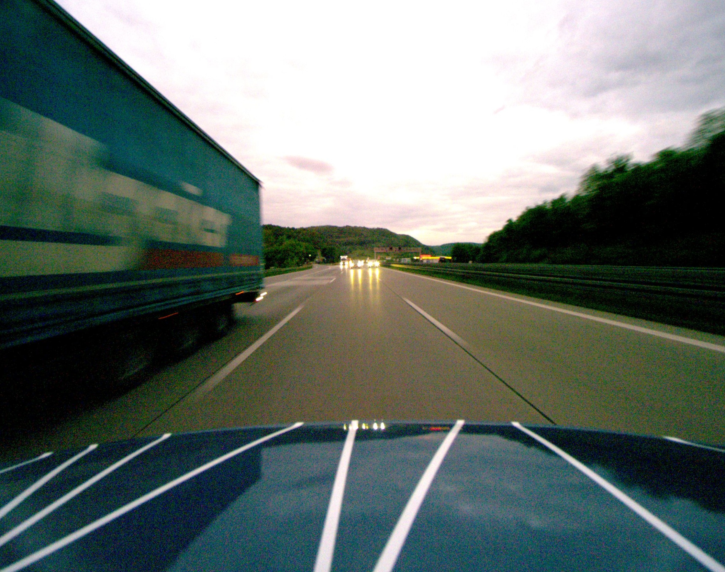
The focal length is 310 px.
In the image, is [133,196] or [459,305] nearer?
[133,196]

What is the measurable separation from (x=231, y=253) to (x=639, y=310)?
10624 millimetres

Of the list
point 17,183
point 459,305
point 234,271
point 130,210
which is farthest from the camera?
point 459,305

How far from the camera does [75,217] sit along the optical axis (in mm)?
3011

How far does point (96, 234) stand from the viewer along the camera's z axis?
328 cm

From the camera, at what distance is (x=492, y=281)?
56.5 feet

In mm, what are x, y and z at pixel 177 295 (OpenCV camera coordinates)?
(-2873, 144, 4802)

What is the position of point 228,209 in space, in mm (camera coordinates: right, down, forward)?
(-2997, -1708, 6788)

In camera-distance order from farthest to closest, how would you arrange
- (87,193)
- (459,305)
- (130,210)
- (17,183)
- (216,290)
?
(459,305)
(216,290)
(130,210)
(87,193)
(17,183)

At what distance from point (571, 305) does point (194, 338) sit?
10.6 m

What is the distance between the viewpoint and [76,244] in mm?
3041

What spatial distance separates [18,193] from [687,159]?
55.7m

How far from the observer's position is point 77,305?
10.0ft

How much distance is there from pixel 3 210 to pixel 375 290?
1478 cm

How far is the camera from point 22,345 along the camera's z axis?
2564mm

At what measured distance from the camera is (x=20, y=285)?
2.52 meters

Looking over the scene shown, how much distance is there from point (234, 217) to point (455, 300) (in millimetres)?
8341

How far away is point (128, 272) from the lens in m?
3.77

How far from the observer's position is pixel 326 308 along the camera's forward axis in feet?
36.0

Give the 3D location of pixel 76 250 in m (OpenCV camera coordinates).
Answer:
(-2.86, -0.36, 3.04)

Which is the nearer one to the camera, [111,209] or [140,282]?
[111,209]

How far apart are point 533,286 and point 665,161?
4906 cm

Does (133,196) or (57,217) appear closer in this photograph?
(57,217)
